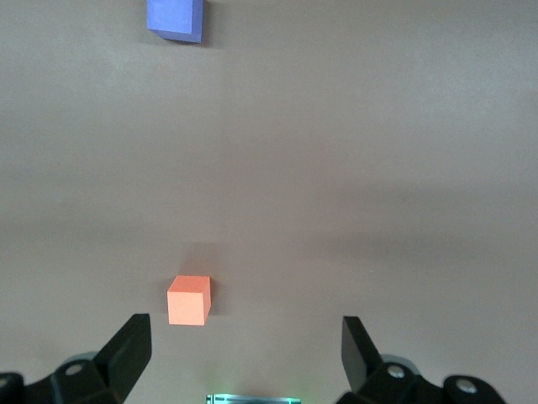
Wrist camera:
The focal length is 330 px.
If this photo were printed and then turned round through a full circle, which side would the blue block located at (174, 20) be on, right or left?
left
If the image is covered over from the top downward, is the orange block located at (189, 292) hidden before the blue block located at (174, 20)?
no
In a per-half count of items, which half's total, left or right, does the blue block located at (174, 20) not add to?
right
